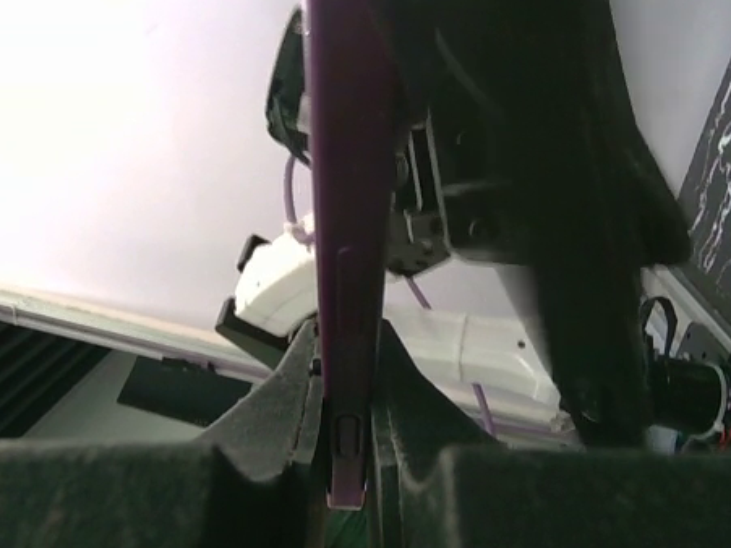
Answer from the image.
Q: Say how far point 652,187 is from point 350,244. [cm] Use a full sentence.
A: The direct distance between point 652,187 and point 350,244 works out to 10.5 centimetres.
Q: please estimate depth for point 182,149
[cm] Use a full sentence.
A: Looking through the camera, point 182,149 is about 84.3 centimetres away.
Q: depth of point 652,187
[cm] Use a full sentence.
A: The z-distance from the camera to point 652,187 is 16.0 centimetres.
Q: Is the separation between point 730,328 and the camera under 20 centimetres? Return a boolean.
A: false
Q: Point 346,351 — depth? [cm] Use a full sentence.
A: The picture puts point 346,351 at a depth of 9.6 centimetres.
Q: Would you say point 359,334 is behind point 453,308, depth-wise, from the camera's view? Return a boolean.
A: false
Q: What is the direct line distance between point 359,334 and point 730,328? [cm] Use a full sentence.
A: The estimated distance from point 730,328 to point 359,334 is 57.5 centimetres.
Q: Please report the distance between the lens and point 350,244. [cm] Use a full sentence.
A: Seen from the camera, point 350,244 lies at a depth of 8.8 centimetres.
